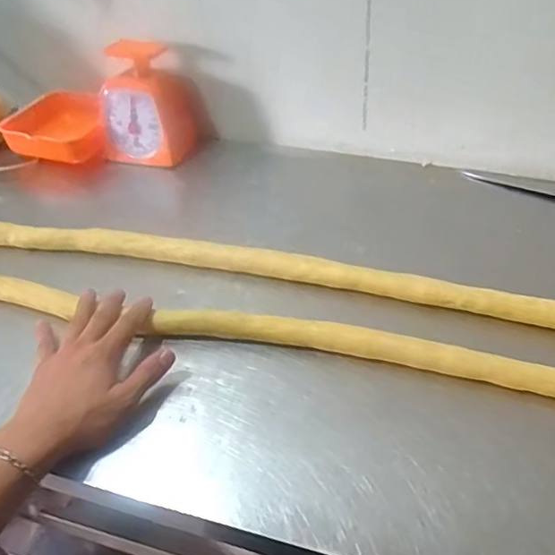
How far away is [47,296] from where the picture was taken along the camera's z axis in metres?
0.64

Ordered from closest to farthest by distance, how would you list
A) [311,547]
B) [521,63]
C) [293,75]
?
[311,547]
[521,63]
[293,75]

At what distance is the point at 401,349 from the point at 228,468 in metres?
0.20

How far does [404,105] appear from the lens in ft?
2.58

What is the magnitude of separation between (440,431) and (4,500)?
1.204ft

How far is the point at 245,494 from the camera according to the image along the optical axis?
45.5 centimetres

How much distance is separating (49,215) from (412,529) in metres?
0.69

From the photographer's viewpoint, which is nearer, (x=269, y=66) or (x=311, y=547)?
(x=311, y=547)

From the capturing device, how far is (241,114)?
885 mm

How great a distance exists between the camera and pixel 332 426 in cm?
50.5

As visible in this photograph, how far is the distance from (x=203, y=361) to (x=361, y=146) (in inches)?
17.25

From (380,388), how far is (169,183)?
0.48m

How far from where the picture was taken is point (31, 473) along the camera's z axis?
45.5 cm

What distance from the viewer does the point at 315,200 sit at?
2.555 ft

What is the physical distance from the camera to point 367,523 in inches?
17.04

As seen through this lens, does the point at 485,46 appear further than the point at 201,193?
No

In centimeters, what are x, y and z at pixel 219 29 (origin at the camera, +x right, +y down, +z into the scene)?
(-8.2, -36.0, 82.0)

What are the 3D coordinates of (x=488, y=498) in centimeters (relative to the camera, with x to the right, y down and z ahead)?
(17.5, 18.3, 44.2)

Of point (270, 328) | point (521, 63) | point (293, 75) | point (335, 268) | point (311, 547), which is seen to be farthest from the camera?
point (293, 75)

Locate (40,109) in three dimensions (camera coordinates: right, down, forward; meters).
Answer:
(-0.383, -0.273, 0.937)

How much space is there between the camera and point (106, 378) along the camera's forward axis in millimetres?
515

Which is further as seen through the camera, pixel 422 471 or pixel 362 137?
pixel 362 137

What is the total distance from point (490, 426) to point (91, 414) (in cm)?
36.0
